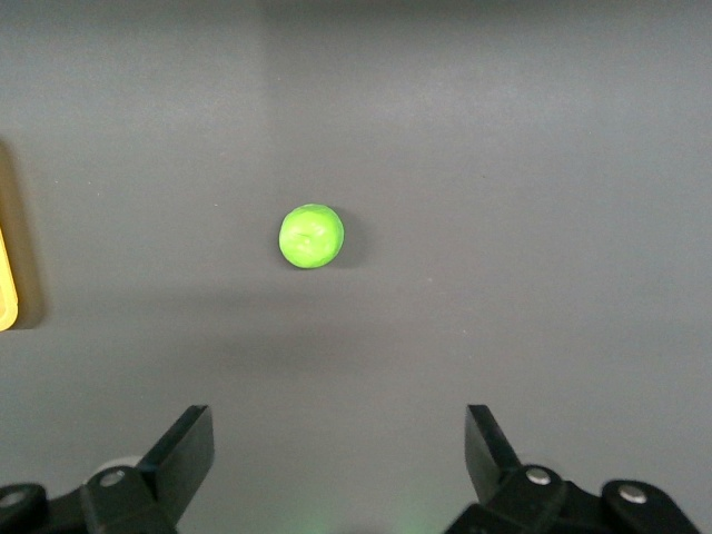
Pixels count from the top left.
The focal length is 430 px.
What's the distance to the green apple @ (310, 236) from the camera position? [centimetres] 49.1 centimetres
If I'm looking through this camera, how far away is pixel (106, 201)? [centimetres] 55.4 centimetres
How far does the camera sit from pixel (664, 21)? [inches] 19.1 inches
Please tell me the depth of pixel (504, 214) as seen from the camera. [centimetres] 54.4 centimetres
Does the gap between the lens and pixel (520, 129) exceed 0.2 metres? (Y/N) Y
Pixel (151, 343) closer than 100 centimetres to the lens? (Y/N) Y
